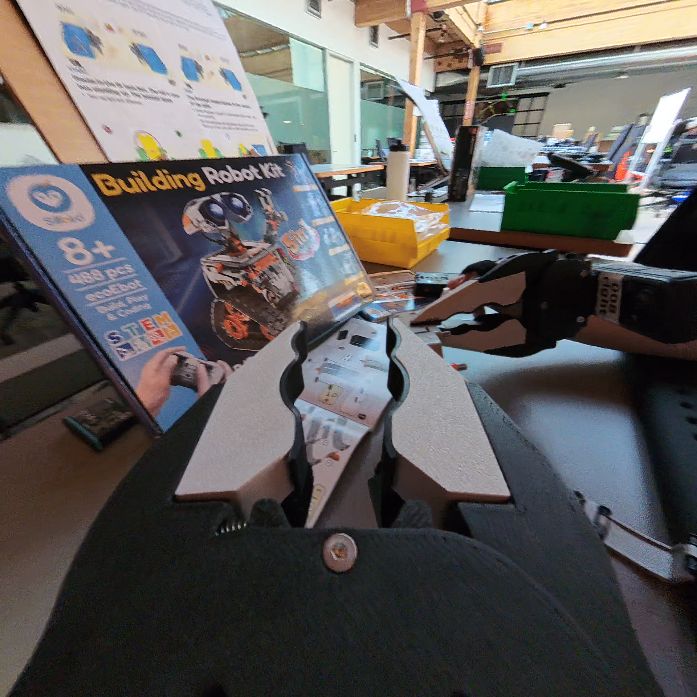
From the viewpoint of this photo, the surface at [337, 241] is 402 millimeters away.
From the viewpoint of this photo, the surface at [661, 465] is 227 millimeters away.
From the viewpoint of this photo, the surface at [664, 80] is 4741 millimeters away.
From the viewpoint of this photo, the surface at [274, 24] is 4185 millimeters away.
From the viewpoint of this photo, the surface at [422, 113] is 1228 millimeters away.
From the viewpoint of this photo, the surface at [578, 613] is 46 millimeters away.
